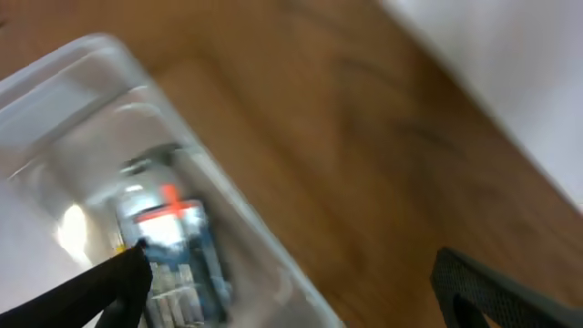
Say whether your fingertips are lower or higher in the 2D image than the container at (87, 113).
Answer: lower
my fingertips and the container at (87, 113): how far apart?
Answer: roughly 11.9 inches
